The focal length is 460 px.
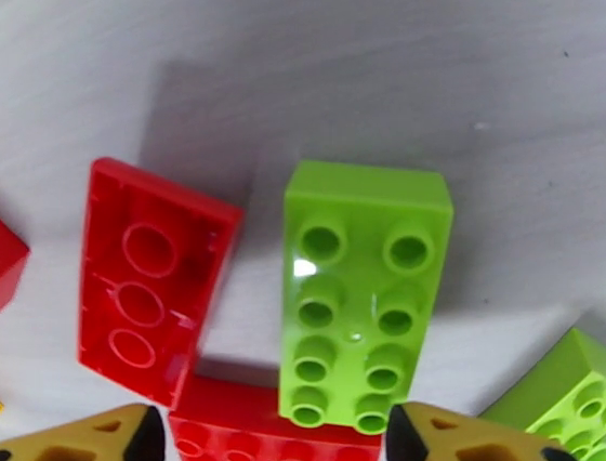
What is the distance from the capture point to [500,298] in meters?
0.107

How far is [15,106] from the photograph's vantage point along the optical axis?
0.342 feet

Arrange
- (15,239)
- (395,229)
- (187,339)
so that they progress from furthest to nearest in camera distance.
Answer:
1. (15,239)
2. (187,339)
3. (395,229)

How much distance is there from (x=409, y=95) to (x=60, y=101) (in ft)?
0.280

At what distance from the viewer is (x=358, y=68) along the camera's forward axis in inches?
3.46

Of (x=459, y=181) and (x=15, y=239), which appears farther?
(x=15, y=239)

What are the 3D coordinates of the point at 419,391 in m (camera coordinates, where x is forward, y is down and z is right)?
(0.126, 0.048, 0.035)

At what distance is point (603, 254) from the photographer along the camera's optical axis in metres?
0.097

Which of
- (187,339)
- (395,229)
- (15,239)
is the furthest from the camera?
(15,239)

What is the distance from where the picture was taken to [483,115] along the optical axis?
0.288ft

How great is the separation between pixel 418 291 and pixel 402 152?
0.097 ft

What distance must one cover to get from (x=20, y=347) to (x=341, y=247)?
149 mm

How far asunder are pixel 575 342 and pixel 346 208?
7.9 centimetres

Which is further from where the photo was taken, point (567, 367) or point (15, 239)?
point (15, 239)

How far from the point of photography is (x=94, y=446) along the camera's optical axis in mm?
69

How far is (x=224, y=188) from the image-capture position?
0.106 m

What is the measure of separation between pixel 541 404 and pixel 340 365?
60mm

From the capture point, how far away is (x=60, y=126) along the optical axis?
0.105 m

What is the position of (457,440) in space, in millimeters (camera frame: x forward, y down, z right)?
(73, 39, 28)

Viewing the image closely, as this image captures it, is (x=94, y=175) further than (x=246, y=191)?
No

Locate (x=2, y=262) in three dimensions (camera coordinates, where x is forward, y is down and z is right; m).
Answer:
(0.116, 0.011, -0.091)

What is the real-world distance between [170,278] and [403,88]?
0.207 ft

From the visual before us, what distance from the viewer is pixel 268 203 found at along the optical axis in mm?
105
